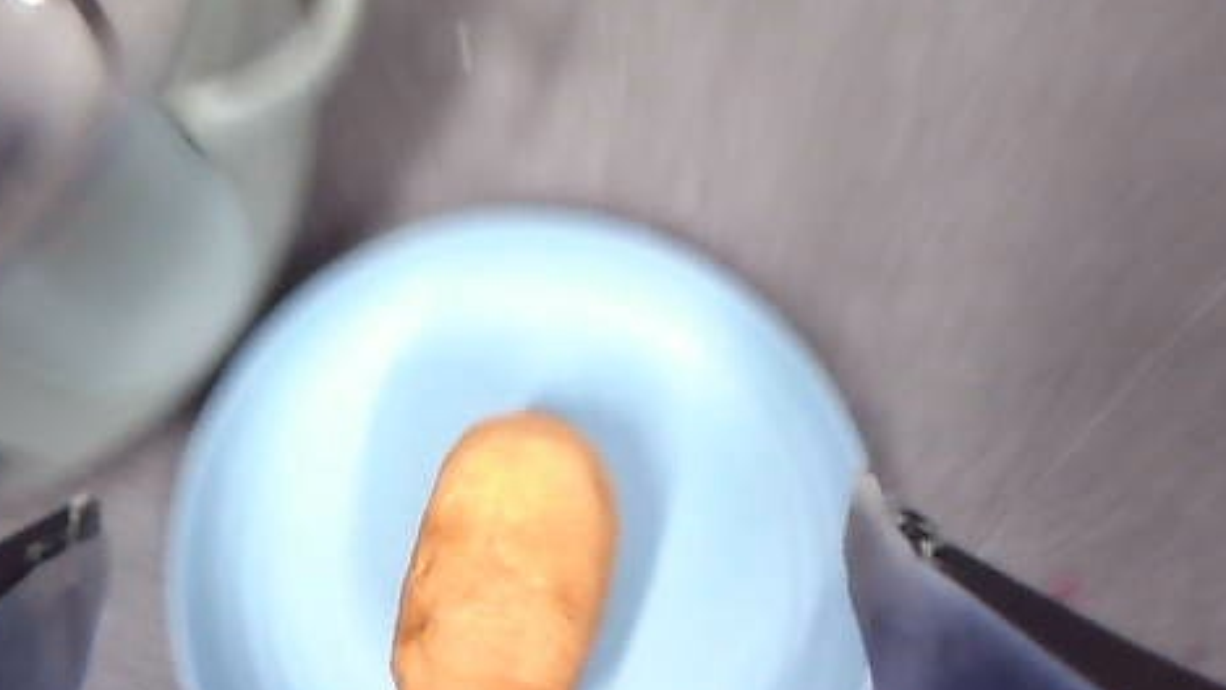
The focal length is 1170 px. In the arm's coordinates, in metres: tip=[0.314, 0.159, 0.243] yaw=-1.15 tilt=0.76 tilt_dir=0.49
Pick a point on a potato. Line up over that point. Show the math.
Potato: pixel (505, 584)
Spot straight below the gripper: (519, 668)
Gap right in the picture ≈ -0.003 m
Gap up in the picture ≈ 0.020 m
Picture right, in the arm's axes = (cos(yaw), sin(yaw)) = (cos(-1.15), sin(-1.15)) = (0.408, -0.913)
Picture up, in the arm's axes = (-sin(yaw), cos(yaw)) = (0.913, 0.408)
Move = gap right × picture right + gap up × picture up = -0.003 × (0.408, -0.913) + 0.020 × (0.913, 0.408) = (0.017, 0.011) m
Target = tip + move = (0.314, 0.159) + (0.017, 0.011) = (0.331, 0.170) m
Distance to move = √(0.017² + 0.011²) = 0.02025 m
Lined up before moving (within 0.02 m)? 0.02025 ≥ 0.02, so no
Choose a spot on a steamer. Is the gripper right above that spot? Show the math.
Steamer: pixel (150, 280)
Spot straight below the gripper: (519, 668)
Gap right in the picture ≈ -0.093 m
Gap up in the picture ≈ 0.091 m
Picture right, in the arm's axes = (cos(yaw), sin(yaw)) = (cos(-1.15), sin(-1.15)) = (0.408, -0.913)
Picture up, in the arm's axes = (-sin(yaw), cos(yaw)) = (0.913, 0.408)
Move = gap right × picture right + gap up × picture up = -0.093 × (0.408, -0.913) + 0.091 × (0.913, 0.408) = (0.045, 0.122) m
Target = tip + move = (0.314, 0.159) + (0.045, 0.122) = (0.359, 0.281) m
Distance to move = √(0.045² + 0.122²) = 0.130 m
Lined up (within 0.02 m)? 0.130 ≥ 0.02, so no
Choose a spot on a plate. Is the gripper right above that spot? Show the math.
Plate: pixel (748, 463)
Spot straight below the gripper: (519, 668)
Gap right in the picture ≈ 0.068 m
Gap up in the picture ≈ 0.064 m
Picture right, in the arm's axes = (cos(yaw), sin(yaw)) = (cos(-1.15), sin(-1.15)) = (0.408, -0.913)
Picture up, in the arm's axes = (-sin(yaw), cos(yaw)) = (0.913, 0.408)
Move = gap right × picture right + gap up × picture up = 0.068 × (0.408, -0.913) + 0.064 × (0.913, 0.408) = (0.086, -0.036) m
Target = tip + move = (0.314, 0.159) + (0.086, -0.036) = (0.400, 0.123) m
Distance to move = √(0.086² + (-0.036)²) = 0.093 m
Lined up (within 0.02 m)? 0.093 ≥ 0.02, so no
